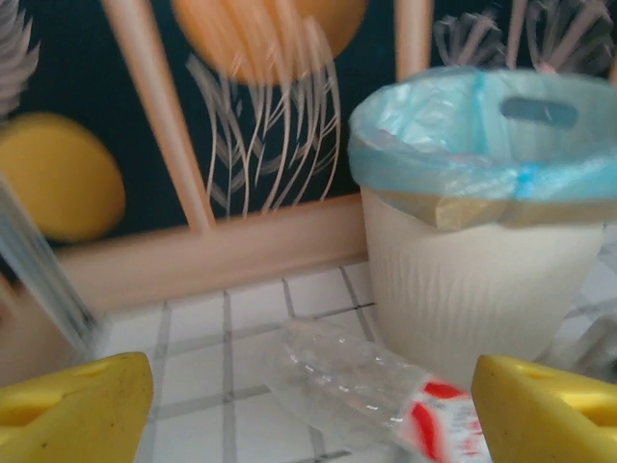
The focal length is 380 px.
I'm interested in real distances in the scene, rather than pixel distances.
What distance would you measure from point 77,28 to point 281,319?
458mm

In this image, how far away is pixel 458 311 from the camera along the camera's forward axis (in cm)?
36.4

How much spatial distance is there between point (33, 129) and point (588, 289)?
2.613ft

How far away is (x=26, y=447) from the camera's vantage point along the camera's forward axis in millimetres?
56

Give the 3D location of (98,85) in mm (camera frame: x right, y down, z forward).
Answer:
(-264, -188, 479)

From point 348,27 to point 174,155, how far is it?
29.6cm

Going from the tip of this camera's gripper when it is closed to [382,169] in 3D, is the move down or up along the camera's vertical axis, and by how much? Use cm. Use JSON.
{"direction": "up", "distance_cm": 8.7}

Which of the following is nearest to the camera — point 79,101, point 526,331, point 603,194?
point 603,194

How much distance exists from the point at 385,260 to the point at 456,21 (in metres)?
0.357

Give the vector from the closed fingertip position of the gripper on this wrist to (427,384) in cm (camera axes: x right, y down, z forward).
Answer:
(7.4, 6.0, 14.2)

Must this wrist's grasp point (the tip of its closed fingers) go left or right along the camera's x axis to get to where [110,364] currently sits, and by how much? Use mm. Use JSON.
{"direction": "left", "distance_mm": 45}

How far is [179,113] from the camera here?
51.5cm

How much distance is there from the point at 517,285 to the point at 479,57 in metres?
0.375

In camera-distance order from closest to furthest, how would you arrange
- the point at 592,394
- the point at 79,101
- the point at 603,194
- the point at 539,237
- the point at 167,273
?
the point at 592,394, the point at 603,194, the point at 539,237, the point at 79,101, the point at 167,273

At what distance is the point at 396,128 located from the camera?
0.444 metres

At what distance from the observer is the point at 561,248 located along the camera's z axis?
304mm

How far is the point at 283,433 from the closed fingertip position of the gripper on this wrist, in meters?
0.397

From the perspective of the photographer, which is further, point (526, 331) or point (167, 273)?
point (167, 273)

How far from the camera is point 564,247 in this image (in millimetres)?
304

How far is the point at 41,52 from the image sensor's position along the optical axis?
44.9cm

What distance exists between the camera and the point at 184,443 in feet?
1.457

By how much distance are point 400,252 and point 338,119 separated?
10.76 inches

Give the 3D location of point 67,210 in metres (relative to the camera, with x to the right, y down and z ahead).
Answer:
(-0.355, -0.034, 0.562)

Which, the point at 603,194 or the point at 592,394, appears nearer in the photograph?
the point at 592,394

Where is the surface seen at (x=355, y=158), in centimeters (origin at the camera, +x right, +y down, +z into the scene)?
(4.5, -7.0, 35.5)

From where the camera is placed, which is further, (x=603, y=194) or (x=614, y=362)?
(x=603, y=194)

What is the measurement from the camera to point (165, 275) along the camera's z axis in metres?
0.658
